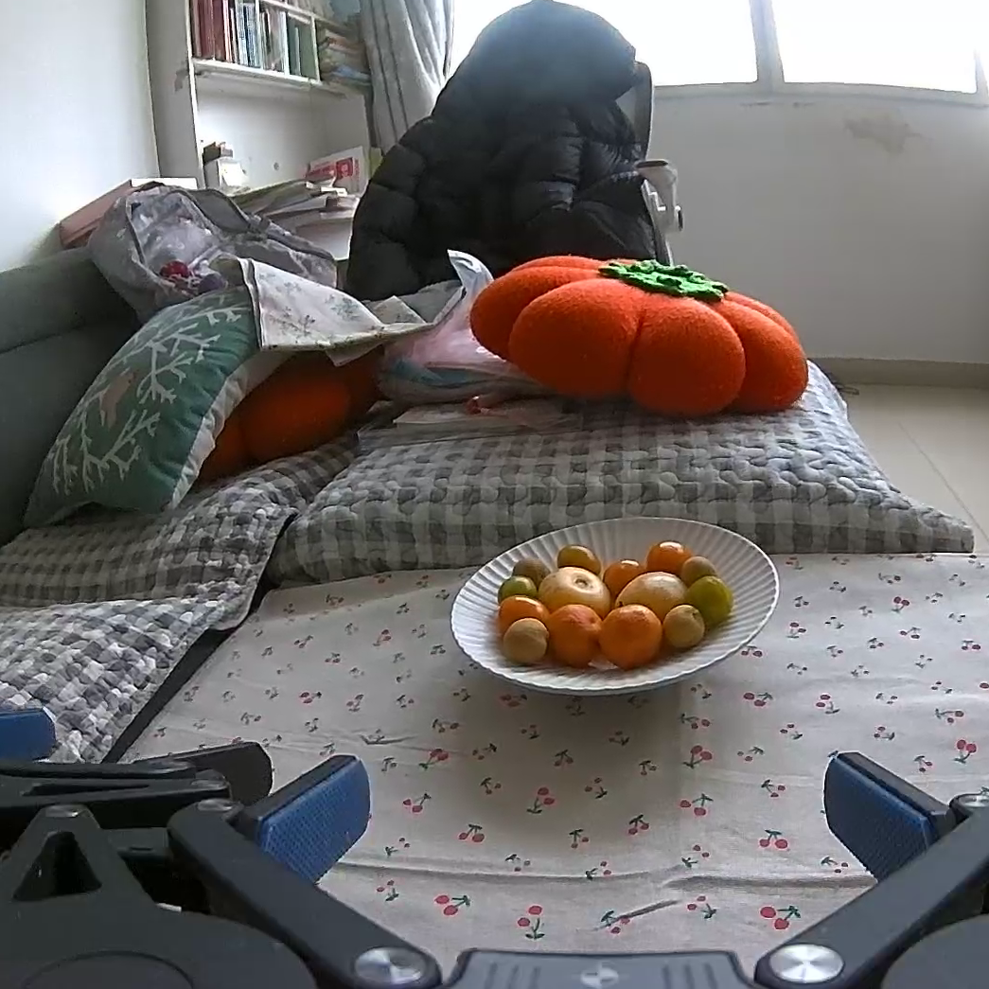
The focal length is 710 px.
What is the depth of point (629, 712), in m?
0.417
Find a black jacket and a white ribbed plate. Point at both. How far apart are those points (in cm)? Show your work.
Black jacket: pixel (520, 165), depth ≈ 122.5 cm
White ribbed plate: pixel (741, 562), depth ≈ 48.2 cm
Gap across the image ≈ 88.4 cm
Depth gap = 122.5 - 48.2 = 74.3 cm
Straight-line distance = sqrt(gap across the image^2 + depth gap^2) = sqrt(88.4^2 + 74.3^2) = 115.5 cm
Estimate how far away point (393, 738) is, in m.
0.422
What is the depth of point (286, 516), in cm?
61.7
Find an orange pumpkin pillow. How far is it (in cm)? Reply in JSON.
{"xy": [657, 335], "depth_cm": 62.9}
